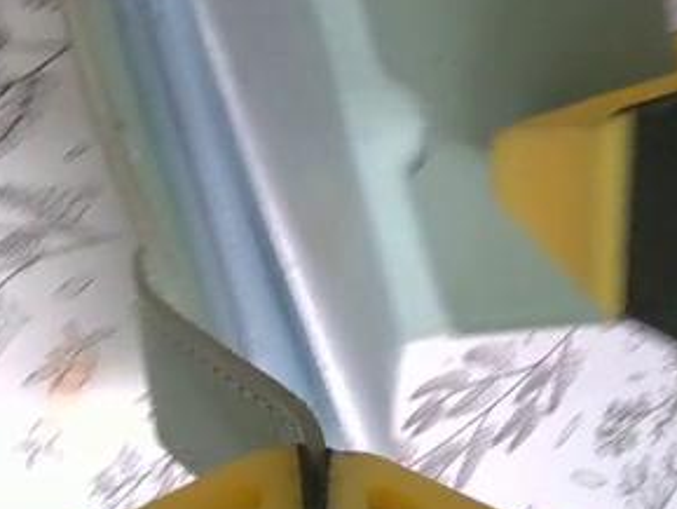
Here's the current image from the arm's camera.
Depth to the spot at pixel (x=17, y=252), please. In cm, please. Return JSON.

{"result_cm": 17.7}

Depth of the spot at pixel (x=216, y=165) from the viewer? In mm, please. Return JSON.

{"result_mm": 156}

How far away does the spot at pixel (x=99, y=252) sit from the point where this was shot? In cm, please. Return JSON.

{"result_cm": 18.5}

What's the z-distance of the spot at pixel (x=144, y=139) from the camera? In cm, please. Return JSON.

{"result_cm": 16.0}

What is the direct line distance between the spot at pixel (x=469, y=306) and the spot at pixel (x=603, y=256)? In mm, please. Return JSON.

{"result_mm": 53}

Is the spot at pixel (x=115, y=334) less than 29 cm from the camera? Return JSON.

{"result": true}

